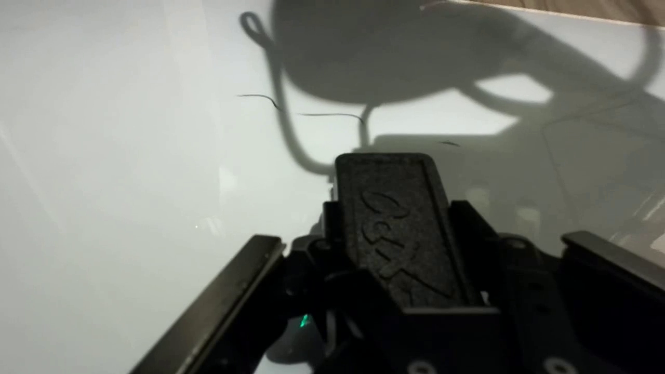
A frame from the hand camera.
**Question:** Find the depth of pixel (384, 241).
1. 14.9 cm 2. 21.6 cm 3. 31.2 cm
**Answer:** 1

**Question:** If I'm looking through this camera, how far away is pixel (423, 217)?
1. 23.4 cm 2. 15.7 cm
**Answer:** 2

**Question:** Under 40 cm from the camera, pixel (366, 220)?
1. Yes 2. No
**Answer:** 1

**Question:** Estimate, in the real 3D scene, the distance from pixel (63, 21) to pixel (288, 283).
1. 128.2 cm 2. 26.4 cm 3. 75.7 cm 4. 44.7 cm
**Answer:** 4

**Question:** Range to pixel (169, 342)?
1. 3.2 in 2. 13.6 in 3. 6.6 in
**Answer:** 1

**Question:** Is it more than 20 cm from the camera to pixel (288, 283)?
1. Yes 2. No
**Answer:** 2

